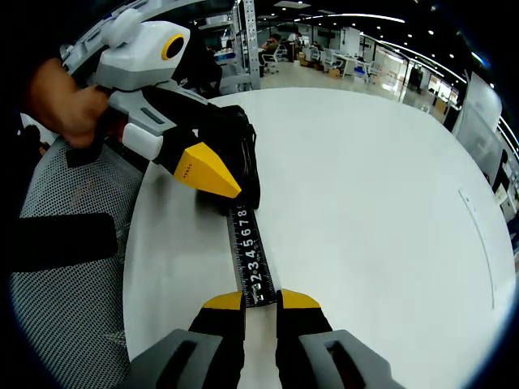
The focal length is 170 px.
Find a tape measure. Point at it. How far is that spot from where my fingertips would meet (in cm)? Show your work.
Where the fingertips would meet: at (267, 283), depth ≈ 12.5 cm
Tape measure: at (249, 257), depth ≈ 12.5 cm
Forward = object depth - fingertip depth = 12.5 - 12.5 = 0.0 cm
Right of the fingertips ≈ -1.3 cm
Down from the fingertips ≈ -2.3 cm
Total distance = sqrt(forward^2 + right^2 + down^2) = sqrt(0.0^2 + (-1.3)^2 + (-2.3)^2) = 2.6 cm
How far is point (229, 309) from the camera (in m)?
0.08
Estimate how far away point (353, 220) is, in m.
0.15
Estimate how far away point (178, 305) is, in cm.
11.8
